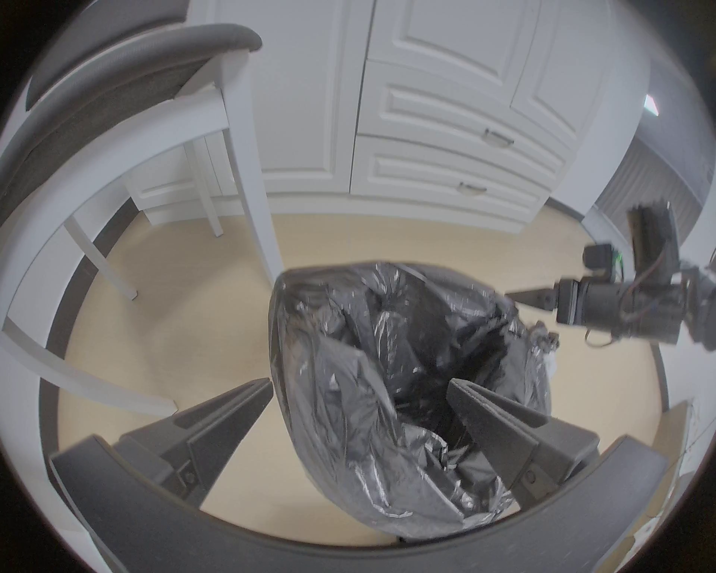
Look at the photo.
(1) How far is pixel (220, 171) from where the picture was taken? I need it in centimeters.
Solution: Close to 42.9 cm.
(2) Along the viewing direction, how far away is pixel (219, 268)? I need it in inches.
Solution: Roughly 17.5 in from the viewpoint.
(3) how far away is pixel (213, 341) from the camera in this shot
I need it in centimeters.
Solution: 34.0 cm from the camera.
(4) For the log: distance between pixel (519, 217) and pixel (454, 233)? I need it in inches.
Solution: approx 13.5 in
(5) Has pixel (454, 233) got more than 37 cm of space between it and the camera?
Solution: Yep
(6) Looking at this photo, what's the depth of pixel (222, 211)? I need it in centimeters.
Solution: It's 55.1 cm away.
